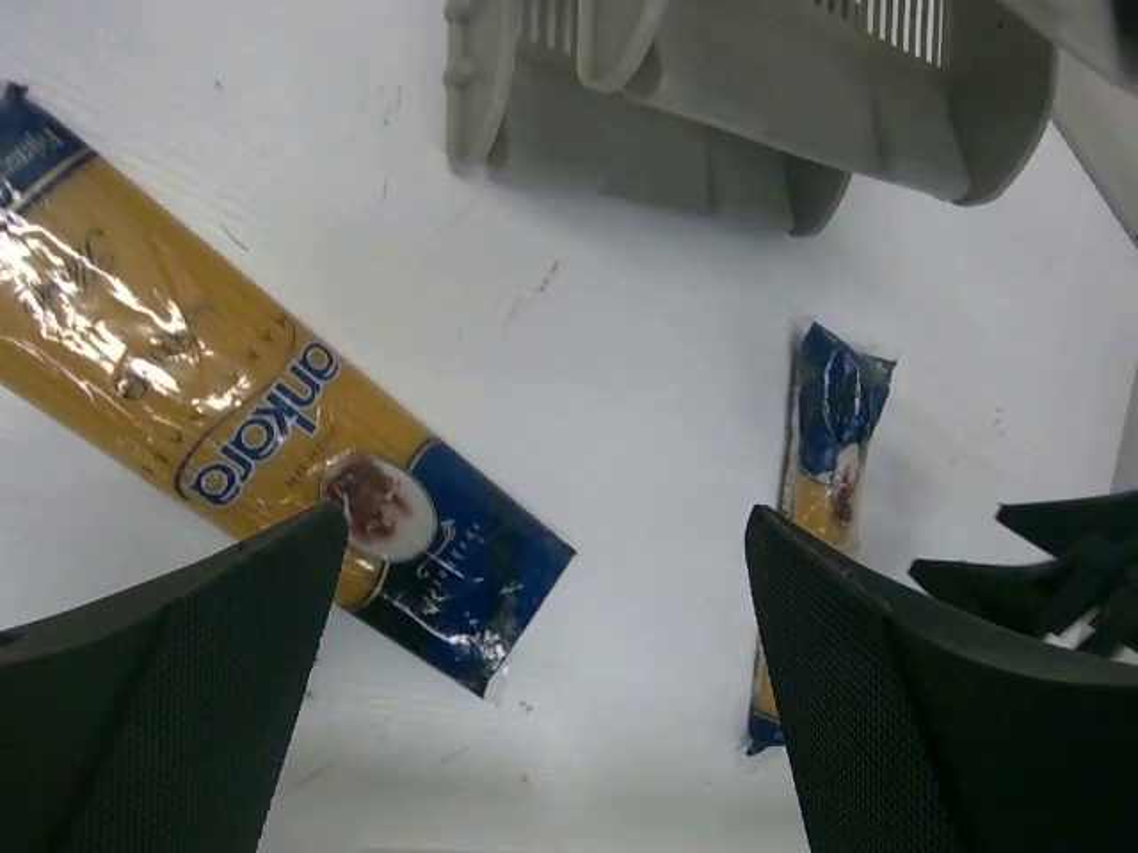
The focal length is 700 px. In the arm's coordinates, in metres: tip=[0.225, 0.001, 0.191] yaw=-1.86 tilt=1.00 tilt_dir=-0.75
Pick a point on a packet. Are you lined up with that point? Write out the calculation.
Packet: at (136, 336)
Going straight down, the gripper lands at: (327, 463)
Error right in the image ≈ -0.066 m
Error up in the image ≈ 0.046 m
Image right, in the arm's axes = (cos(yaw), sin(yaw)) = (cos(-1.86), sin(-1.86)) = (-0.285, -0.958)
Image up, in the arm's axes = (-sin(yaw), cos(yaw)) = (0.958, -0.285)
Move = error right × image right + error up × image up = -0.066 × (-0.285, -0.958) + 0.046 × (0.958, -0.285) = (0.063, 0.050) m
Target = tip + move = (0.225, 0.001) + (0.063, 0.050) = (0.288, 0.051) m
Distance to move = √(0.063² + 0.050²) = 0.080 m
Lined up (within 0.02 m)? 0.080 ≥ 0.02, so no
